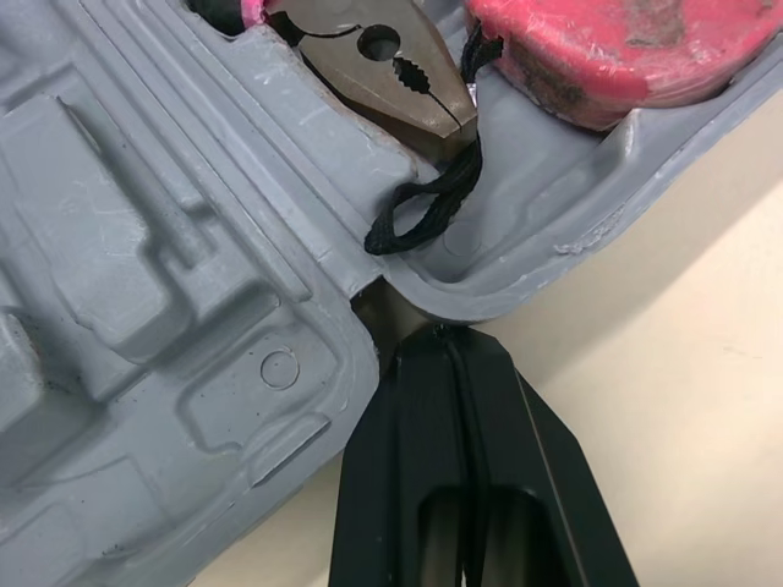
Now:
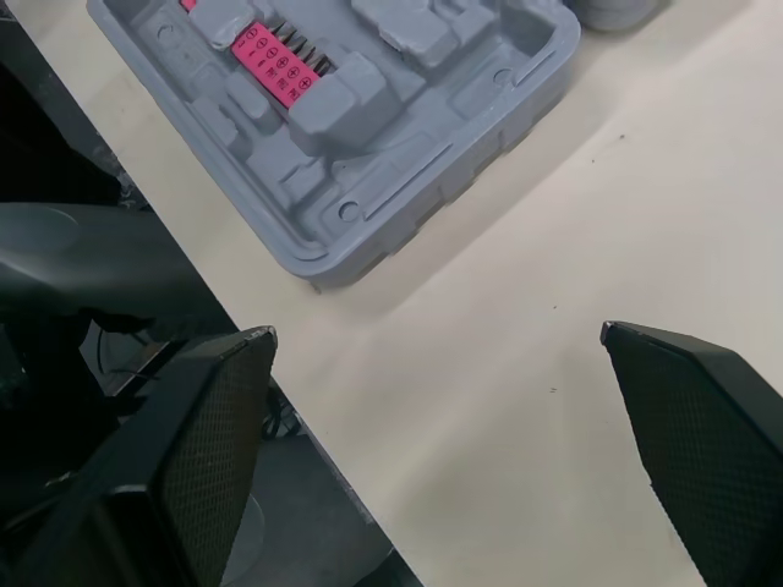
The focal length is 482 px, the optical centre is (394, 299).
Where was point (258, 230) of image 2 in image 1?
out of view
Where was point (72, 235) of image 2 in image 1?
out of view
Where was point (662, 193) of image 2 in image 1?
out of view
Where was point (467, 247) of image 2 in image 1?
out of view
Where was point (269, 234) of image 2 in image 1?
out of view
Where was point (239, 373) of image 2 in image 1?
on the gripper
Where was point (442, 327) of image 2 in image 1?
out of view
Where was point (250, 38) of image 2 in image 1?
out of view
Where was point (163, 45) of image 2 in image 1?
out of view
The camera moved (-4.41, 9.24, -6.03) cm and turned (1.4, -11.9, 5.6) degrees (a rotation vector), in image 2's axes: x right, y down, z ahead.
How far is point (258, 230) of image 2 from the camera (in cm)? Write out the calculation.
Match in image 1: out of view, so can't triangulate
Depth ≈ 15.0 cm
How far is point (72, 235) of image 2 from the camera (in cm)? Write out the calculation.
Match in image 1: out of view, so can't triangulate
Depth ≈ 33.4 cm
